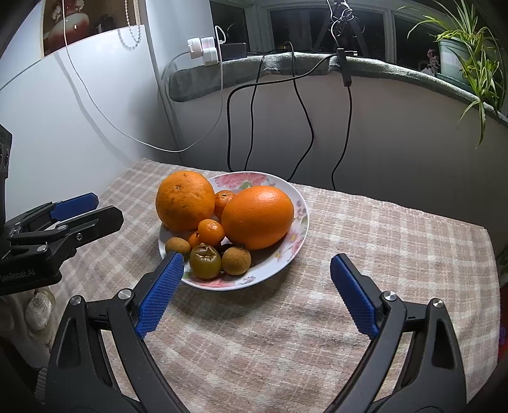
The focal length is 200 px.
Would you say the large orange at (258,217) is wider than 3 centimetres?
yes
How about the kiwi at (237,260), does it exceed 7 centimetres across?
no
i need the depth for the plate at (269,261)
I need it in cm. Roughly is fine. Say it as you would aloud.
eighteen centimetres
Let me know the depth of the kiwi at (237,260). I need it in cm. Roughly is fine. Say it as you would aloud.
seventeen centimetres
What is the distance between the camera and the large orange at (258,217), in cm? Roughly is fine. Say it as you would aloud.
eighteen centimetres
